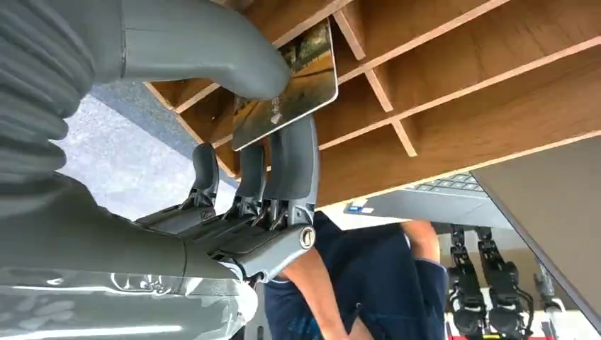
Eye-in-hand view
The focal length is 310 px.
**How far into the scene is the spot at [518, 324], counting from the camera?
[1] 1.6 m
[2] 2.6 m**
[1]

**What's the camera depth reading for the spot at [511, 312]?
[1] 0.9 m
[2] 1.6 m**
[2]

